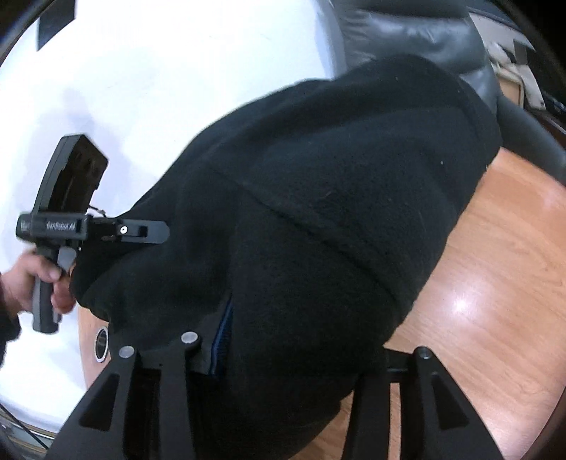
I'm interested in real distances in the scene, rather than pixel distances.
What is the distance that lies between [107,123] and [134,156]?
11.3 centimetres

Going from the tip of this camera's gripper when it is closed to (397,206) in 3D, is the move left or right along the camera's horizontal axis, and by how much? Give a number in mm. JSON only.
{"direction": "right", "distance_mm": 55}

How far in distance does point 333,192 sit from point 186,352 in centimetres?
9.4

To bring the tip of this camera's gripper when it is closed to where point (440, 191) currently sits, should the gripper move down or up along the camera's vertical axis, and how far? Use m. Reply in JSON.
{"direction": "up", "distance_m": 0.067}

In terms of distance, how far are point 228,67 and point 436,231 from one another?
605mm

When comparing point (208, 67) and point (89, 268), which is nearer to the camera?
point (89, 268)

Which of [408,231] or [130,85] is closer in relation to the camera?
[408,231]

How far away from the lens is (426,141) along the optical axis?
0.357 ft

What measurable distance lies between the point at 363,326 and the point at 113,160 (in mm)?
543

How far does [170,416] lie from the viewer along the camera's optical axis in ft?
0.138

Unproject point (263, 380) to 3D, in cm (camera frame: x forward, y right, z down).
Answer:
(7.8, -0.5, 5.7)

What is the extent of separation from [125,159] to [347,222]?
51.4cm

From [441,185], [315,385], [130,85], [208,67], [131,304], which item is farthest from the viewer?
[208,67]

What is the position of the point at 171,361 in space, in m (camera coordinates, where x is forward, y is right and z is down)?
(0.070, -0.041, 0.047)

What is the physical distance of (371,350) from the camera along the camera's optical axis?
76mm

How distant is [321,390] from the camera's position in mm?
78

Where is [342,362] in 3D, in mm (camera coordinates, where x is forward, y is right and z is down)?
(76, 26, 48)

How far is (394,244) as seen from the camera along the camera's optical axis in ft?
0.286

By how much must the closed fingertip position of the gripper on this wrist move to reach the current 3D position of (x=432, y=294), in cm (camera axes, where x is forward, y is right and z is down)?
(1.7, 12.9, 0.7)

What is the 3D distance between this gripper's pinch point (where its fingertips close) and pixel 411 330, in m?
0.112

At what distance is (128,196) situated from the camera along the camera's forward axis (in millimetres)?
433

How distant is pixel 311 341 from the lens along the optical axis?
0.076 meters

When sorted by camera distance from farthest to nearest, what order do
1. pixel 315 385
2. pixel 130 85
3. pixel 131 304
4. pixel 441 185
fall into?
pixel 130 85 > pixel 131 304 > pixel 441 185 > pixel 315 385

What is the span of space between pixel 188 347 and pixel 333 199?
3.54 inches

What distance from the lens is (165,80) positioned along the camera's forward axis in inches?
14.00

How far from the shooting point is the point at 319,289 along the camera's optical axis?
82 mm

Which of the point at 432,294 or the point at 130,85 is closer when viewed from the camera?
the point at 432,294
